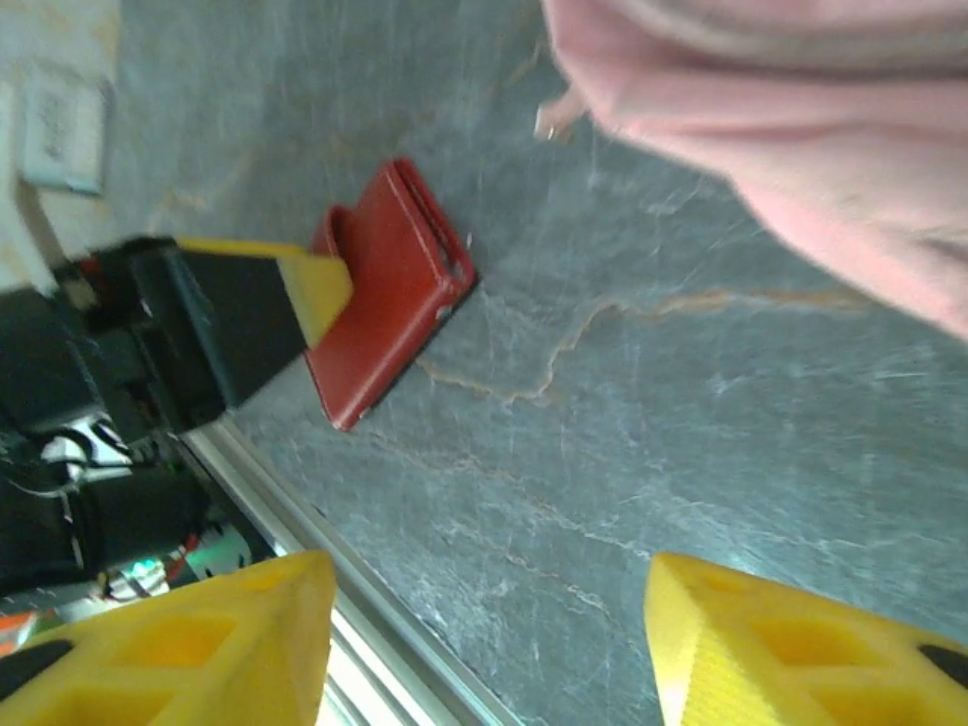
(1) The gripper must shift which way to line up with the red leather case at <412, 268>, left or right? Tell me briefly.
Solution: Relative to my fingers, the red leather case at <412, 268> is on my left.
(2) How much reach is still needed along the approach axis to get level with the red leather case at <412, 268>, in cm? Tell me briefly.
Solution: The axial distance from the jaws to the red leather case at <412, 268> is 15.9 cm.
